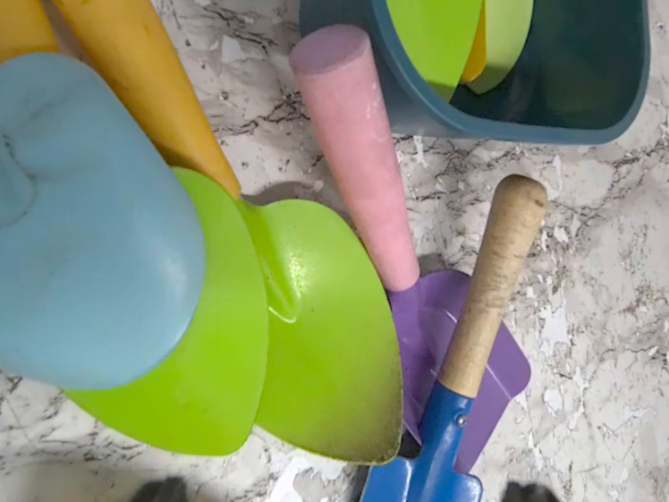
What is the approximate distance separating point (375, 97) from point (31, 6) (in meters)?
0.10

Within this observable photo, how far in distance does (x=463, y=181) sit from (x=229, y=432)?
0.15 meters

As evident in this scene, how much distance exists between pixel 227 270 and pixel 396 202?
0.209ft

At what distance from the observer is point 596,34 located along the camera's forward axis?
0.926 feet

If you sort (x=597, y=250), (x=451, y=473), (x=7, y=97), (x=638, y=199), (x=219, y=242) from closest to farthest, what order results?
(x=7, y=97), (x=219, y=242), (x=451, y=473), (x=597, y=250), (x=638, y=199)

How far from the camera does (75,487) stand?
198 millimetres

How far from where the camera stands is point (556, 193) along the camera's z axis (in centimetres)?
33.7

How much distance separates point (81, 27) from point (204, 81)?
0.06 metres

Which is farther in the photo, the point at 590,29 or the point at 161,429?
the point at 590,29

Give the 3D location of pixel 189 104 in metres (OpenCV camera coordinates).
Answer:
(-0.046, -0.044, 0.190)

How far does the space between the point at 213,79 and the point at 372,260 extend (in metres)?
0.09

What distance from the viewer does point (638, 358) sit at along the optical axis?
380 mm

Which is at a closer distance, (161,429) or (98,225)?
(98,225)

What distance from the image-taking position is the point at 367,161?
197mm

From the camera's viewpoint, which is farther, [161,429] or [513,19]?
[513,19]

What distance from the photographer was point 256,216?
222 millimetres

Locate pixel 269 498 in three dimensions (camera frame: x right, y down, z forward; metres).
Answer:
(-0.024, 0.085, 0.237)

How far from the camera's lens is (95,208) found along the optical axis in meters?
0.17

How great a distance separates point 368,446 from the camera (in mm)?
240

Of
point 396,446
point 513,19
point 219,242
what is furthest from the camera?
point 513,19

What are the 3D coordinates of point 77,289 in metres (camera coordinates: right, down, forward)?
(-0.070, 0.009, 0.168)

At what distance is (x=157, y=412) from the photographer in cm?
20.1

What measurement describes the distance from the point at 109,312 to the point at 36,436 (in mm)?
49
